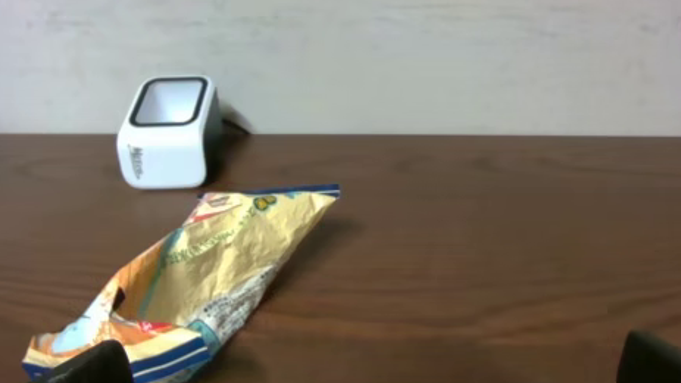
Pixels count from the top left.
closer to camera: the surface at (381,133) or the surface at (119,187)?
The nearer to the camera, of the surface at (381,133) and the surface at (119,187), is the surface at (119,187).
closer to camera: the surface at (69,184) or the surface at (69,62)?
The nearer to the camera, of the surface at (69,184) and the surface at (69,62), is the surface at (69,184).
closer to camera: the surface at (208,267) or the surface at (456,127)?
The nearer to the camera, of the surface at (208,267) and the surface at (456,127), is the surface at (208,267).
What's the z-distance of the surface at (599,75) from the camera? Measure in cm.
The camera depth at the surface at (599,75) is 54.9 centimetres.
